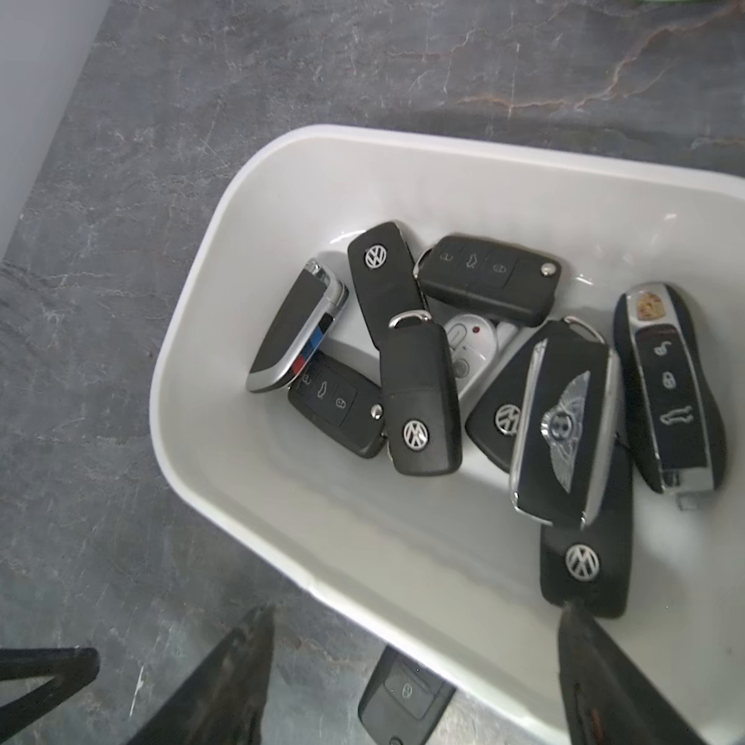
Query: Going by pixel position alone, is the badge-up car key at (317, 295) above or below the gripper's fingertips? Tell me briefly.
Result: The badge-up car key at (317, 295) appears above the gripper's fingertips in the picture.
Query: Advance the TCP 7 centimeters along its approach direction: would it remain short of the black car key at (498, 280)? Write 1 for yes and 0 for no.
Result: 1
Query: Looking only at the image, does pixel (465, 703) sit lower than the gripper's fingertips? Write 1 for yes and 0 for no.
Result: 1.
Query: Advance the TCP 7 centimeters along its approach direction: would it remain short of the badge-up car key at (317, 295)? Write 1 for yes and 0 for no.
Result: 1
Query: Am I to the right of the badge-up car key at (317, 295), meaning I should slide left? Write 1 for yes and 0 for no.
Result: 1
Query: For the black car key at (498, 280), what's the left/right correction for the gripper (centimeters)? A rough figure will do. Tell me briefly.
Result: 4 centimeters to the right, more or less.
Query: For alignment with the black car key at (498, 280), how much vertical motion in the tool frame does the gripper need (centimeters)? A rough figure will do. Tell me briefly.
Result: Roughly 4 centimeters up.
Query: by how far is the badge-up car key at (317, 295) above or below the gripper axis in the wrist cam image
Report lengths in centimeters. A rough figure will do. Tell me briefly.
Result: I'd say 2 centimeters up.
